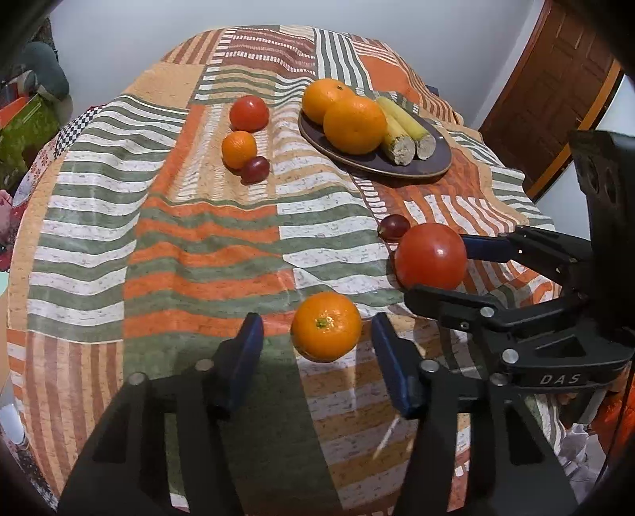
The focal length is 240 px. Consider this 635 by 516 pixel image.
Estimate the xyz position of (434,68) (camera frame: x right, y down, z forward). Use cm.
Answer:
(80.4, -128.8, 115.6)

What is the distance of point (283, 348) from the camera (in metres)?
0.122

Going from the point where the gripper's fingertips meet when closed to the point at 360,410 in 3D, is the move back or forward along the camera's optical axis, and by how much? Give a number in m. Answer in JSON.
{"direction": "back", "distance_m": 0.028}

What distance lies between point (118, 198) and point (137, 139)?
0.073 m

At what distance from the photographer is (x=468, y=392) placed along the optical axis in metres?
0.060

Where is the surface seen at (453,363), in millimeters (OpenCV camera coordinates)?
(83, 66, 121)

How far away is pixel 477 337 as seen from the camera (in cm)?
8.8

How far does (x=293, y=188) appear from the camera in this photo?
20.1cm

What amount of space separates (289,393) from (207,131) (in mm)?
272

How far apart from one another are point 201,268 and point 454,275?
0.156m

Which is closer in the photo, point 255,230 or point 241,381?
point 241,381

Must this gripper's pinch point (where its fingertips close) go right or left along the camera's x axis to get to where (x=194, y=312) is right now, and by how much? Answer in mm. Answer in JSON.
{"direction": "left", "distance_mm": 67}

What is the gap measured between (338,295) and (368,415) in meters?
0.065

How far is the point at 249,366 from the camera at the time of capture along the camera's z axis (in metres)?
0.085

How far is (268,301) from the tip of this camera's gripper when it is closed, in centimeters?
3.0

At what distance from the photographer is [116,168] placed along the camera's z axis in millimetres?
161

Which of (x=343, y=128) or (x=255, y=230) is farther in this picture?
(x=343, y=128)

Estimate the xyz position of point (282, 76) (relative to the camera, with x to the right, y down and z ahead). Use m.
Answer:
(-0.060, -0.303, 0.326)

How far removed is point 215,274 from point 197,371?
80mm

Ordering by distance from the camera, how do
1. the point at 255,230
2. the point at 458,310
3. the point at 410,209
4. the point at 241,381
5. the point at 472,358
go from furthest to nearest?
the point at 410,209
the point at 255,230
the point at 472,358
the point at 458,310
the point at 241,381

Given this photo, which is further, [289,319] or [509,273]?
[509,273]

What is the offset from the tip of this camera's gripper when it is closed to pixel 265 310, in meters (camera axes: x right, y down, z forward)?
(-0.029, -0.004, 0.002)

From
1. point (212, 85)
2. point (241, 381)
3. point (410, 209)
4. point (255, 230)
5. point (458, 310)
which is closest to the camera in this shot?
point (241, 381)

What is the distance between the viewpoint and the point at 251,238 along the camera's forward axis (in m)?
0.166

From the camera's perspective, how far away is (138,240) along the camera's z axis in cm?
13.9

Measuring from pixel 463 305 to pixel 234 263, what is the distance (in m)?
0.132

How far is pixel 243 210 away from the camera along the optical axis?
0.183m
